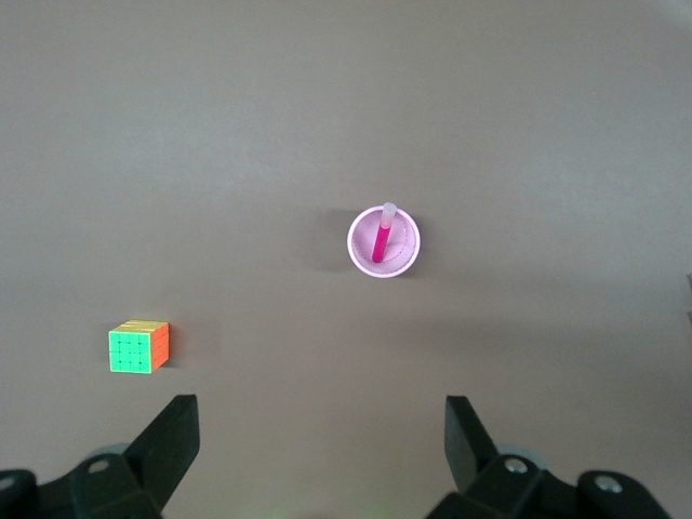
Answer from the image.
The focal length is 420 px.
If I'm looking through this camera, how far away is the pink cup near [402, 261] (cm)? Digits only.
55.9

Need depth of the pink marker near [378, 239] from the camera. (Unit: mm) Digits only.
561

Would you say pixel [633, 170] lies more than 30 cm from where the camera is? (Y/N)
Y

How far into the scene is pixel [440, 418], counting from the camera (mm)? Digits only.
654

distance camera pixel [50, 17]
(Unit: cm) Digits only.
58.3

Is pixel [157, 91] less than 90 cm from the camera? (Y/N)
Y

